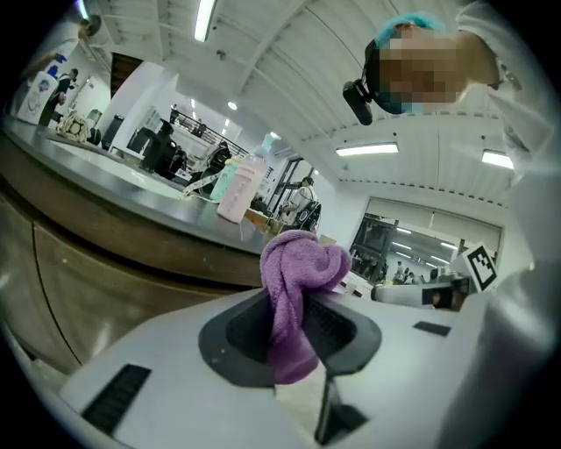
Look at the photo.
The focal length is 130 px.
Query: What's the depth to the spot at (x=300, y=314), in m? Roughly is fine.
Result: around 0.09 metres
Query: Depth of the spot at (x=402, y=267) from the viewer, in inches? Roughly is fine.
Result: around 98 inches
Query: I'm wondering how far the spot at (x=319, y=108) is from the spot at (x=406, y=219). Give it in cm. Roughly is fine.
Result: around 321 centimetres
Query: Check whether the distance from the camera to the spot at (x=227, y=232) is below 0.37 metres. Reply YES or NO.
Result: YES
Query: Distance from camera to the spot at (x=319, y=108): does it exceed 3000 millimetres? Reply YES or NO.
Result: NO
